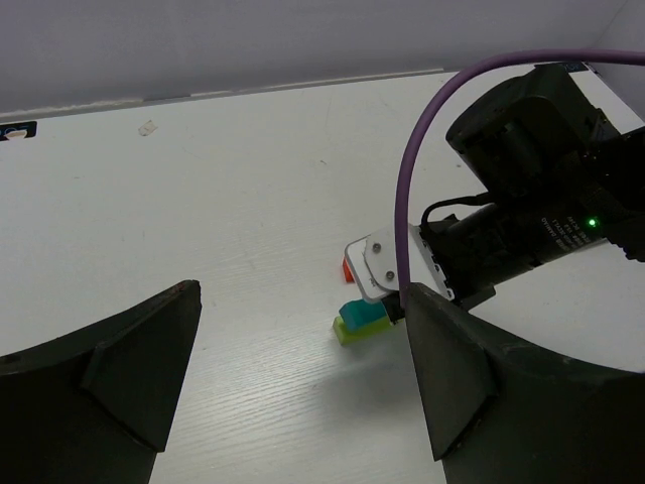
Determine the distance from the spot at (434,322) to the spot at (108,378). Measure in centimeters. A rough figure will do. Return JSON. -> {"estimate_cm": 8}
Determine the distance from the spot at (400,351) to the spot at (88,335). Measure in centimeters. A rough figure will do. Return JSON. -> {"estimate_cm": 39}
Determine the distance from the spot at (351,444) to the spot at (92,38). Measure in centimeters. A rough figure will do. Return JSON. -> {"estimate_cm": 62}
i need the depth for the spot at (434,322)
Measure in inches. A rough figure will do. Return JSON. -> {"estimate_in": 4}
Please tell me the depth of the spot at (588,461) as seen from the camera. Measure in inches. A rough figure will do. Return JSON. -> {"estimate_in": 2}
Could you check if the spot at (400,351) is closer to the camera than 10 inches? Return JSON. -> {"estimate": false}
